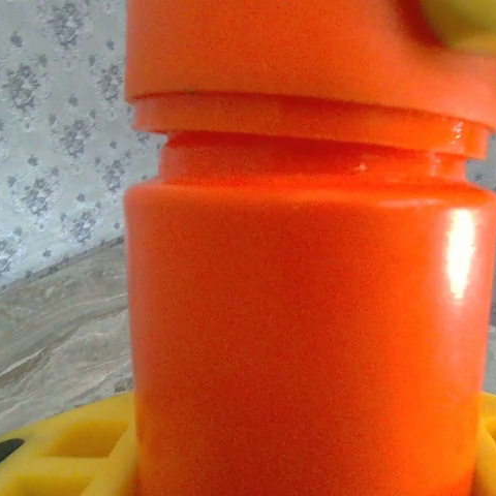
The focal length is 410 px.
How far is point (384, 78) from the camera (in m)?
0.043
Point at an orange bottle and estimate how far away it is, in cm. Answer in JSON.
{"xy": [310, 235], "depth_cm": 4.4}
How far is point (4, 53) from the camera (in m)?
0.413
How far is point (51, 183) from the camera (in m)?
0.510
